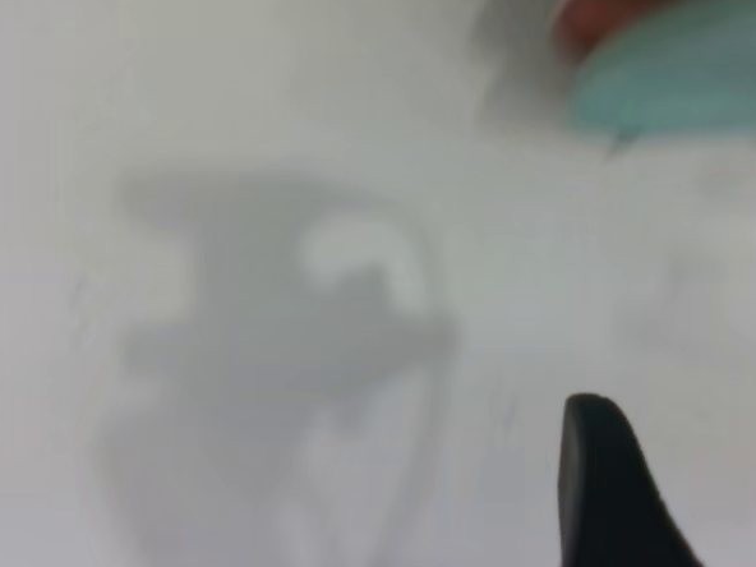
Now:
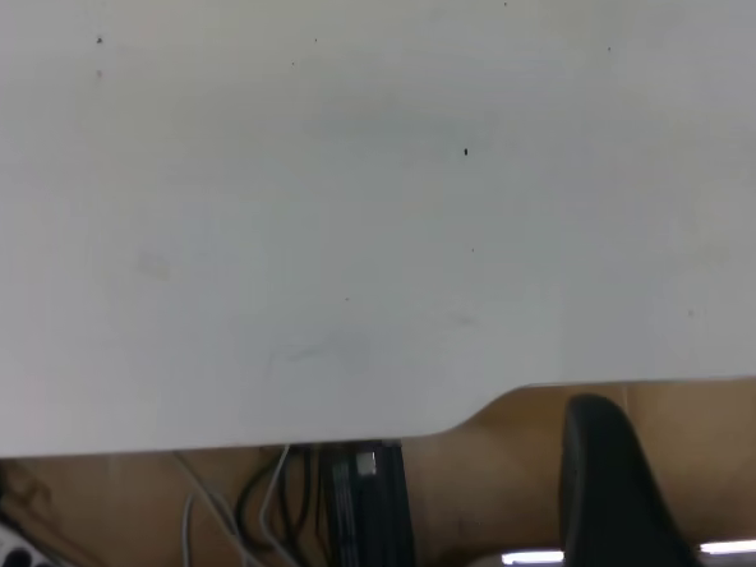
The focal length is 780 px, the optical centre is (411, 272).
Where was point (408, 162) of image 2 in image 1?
[442, 432]
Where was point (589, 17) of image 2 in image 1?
[651, 256]
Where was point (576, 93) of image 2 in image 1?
[631, 349]
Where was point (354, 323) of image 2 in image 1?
out of view
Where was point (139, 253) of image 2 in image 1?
[142, 546]
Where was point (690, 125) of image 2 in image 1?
[748, 385]
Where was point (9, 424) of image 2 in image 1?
out of view
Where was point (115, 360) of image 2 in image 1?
out of view
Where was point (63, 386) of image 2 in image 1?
out of view
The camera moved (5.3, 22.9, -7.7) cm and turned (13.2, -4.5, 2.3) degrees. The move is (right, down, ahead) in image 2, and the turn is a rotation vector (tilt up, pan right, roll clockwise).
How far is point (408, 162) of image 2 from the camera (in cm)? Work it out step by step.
Same point in image 1: (442, 432)
Lens distortion: small
Corrected for the turn = (442, 432) rotated by (-13.2, 4.5, -2.3) degrees = (520, 631)
Disparity in y = 631 - 162 = 469 px
Pixels from centre = 631 - 272 = 359 px
Depth = (focal length * move down - pixels from centre * move ahead) / disparity = (780 * 22.9 - 359 * (-7.7)) / 469 = (17862 - (-2764.3)) / 469 = 20626.3 / 469 = 44.0 cm
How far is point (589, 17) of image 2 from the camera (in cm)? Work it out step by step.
Same point in image 1: (651, 256)
Lens distortion: small
Corrected for the turn = (651, 256) rotated by (-13.2, 4.5, -2.3) degrees = (729, 429)
Disparity in y = 429 - 17 = 412 px
Pixels from centre = 429 - 272 = 157 px
Depth = (focal length * move down - pixels from centre * move ahead) / disparity = (780 * 22.9 - 157 * (-7.7)) / 412 = (17862 - (-1208.9)) / 412 = 19070.9 / 412 = 46.3 cm
